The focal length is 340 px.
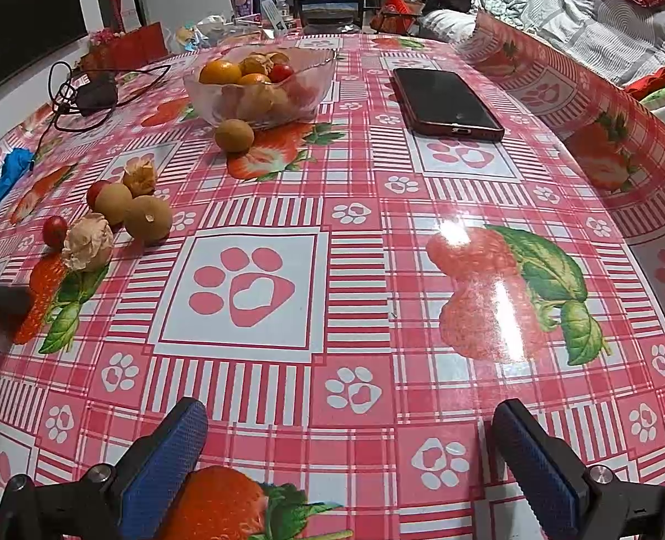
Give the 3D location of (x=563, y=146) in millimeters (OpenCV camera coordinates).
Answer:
(194, -111, 229)

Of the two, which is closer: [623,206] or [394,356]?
[394,356]

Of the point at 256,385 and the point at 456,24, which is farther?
the point at 456,24

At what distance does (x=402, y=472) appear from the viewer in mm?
94

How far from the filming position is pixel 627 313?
0.124 meters

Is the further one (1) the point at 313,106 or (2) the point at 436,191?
(1) the point at 313,106

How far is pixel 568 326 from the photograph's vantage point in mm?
124

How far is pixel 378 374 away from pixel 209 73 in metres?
0.270

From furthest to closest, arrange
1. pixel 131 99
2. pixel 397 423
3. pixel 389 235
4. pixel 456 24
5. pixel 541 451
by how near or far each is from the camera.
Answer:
pixel 456 24, pixel 131 99, pixel 389 235, pixel 397 423, pixel 541 451

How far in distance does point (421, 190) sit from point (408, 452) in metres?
0.142

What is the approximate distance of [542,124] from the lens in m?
0.254

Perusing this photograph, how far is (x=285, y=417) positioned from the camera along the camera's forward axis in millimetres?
108

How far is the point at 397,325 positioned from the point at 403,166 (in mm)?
118

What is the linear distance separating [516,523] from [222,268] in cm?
15.9

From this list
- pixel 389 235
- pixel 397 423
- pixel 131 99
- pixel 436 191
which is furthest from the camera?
pixel 131 99

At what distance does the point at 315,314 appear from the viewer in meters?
0.136

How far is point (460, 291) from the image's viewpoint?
14.0 centimetres

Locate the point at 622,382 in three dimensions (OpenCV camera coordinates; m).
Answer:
(0.126, 0.046, 0.103)

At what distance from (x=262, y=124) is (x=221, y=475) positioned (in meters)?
0.231

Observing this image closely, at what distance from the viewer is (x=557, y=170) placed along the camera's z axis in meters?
0.206

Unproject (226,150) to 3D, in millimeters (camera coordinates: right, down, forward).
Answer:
(-74, -84, 221)

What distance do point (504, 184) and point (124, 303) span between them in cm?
22.6

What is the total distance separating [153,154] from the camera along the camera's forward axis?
0.246 meters
